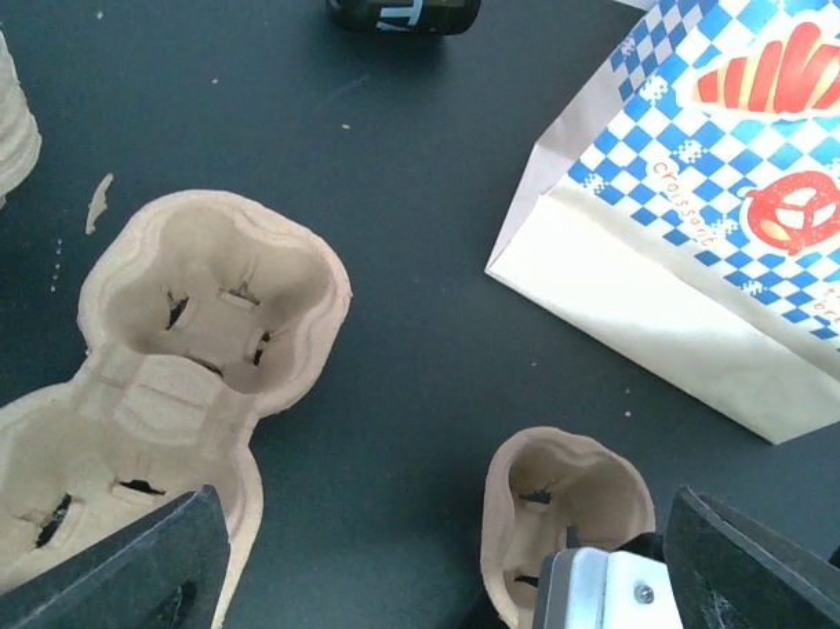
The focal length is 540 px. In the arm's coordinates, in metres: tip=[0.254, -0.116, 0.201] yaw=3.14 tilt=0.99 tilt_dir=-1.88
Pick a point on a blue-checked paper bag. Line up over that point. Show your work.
Blue-checked paper bag: pixel (717, 207)
Going straight down, the gripper lands at: (275, 576)
Offset right in the picture ≈ 0.182 m
Offset up in the picture ≈ 0.179 m
Picture right, in the arm's axes = (cos(yaw), sin(yaw)) = (cos(3.14), sin(3.14)) = (-1.000, 0.002)
Picture up, in the arm's axes = (-sin(yaw), cos(yaw)) = (-0.002, -1.000)
Move = offset right × picture right + offset up × picture up = 0.182 × (-1.000, 0.002) + 0.179 × (-0.002, -1.000) = (-0.182, -0.179) m
Goal = tip + move = (0.254, -0.116) + (-0.182, -0.179) = (0.072, -0.295) m
Distance to move = √((-0.182)² + (-0.179)²) = 0.255 m
Lined up before the move (within 0.02 m)? 0.255 ≥ 0.02, so no
